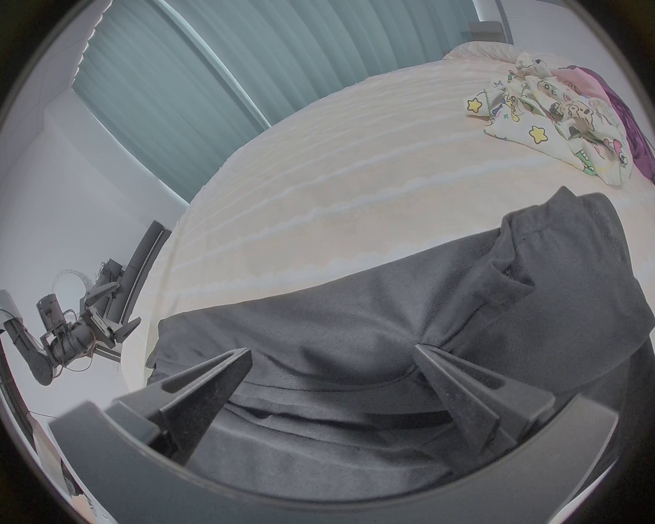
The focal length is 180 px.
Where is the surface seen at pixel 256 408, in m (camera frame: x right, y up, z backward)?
(-0.054, -0.112, -0.106)

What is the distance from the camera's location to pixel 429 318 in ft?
0.297

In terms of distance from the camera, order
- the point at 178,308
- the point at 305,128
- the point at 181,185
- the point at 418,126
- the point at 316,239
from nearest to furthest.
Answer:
the point at 316,239 < the point at 418,126 < the point at 178,308 < the point at 305,128 < the point at 181,185

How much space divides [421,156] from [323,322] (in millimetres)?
207

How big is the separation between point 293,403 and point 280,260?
0.453ft

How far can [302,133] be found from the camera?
0.454m

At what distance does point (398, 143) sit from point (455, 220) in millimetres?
156

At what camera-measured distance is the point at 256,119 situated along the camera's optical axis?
115.9 cm

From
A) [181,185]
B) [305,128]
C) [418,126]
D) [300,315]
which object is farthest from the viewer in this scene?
[181,185]

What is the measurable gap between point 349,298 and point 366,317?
19mm

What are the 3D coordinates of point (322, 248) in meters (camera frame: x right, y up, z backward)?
(-0.004, 0.013, -0.172)

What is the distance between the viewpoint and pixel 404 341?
9.1cm

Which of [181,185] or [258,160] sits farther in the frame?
[181,185]

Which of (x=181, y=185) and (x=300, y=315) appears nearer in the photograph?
(x=300, y=315)

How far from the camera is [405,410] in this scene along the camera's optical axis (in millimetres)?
71

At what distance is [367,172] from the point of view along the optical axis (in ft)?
0.662

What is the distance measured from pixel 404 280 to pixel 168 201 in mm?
2631

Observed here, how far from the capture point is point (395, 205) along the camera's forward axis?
15.6 centimetres

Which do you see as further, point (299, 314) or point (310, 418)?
point (299, 314)

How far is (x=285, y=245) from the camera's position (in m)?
0.203

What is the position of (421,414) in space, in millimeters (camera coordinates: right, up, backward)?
(48, -78, -66)

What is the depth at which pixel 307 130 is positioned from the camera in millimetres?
452

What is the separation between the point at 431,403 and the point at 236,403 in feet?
0.476
